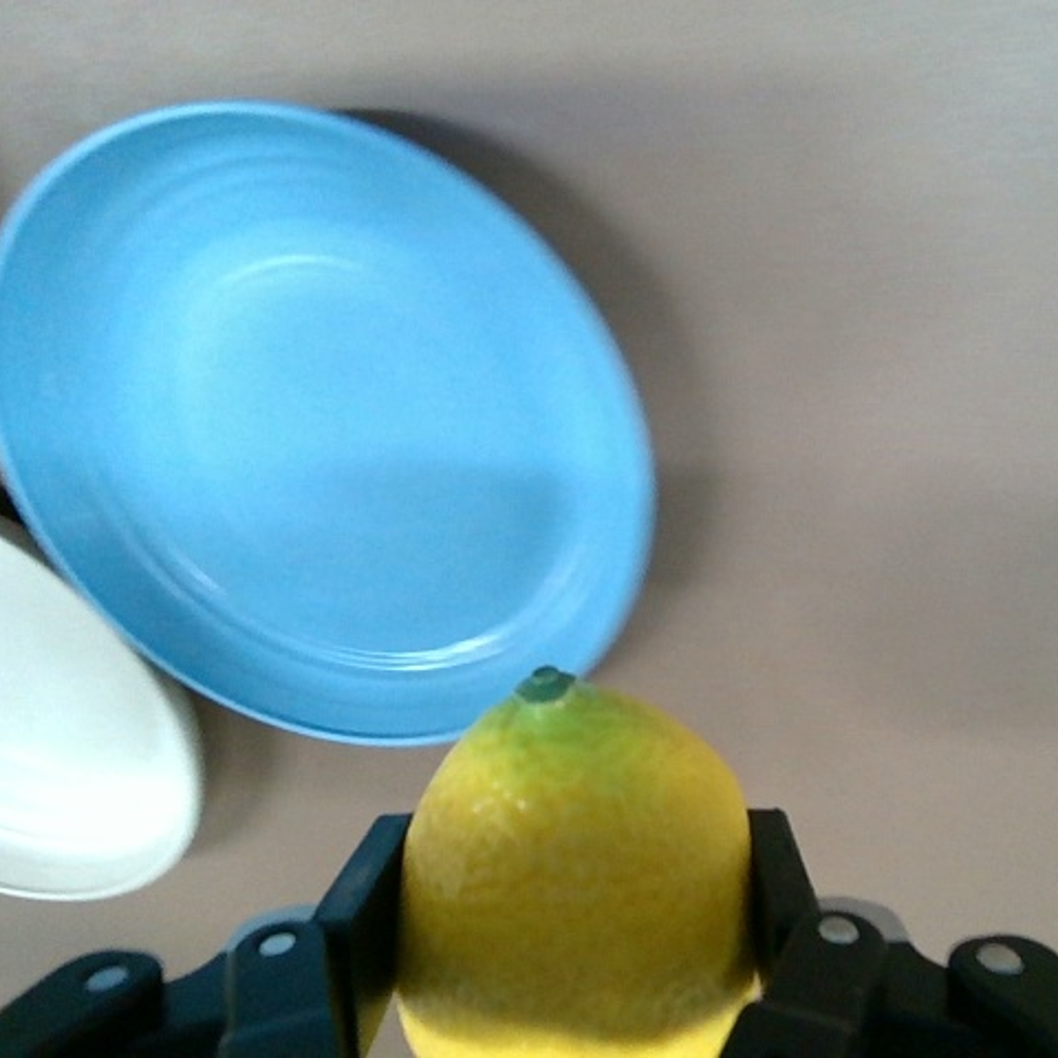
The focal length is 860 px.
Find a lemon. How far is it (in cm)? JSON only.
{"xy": [576, 915], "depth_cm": 11.7}
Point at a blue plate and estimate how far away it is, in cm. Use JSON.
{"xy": [311, 413], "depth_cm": 26.1}
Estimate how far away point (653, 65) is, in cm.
21.0
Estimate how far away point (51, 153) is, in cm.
24.5
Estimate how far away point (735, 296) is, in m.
0.233
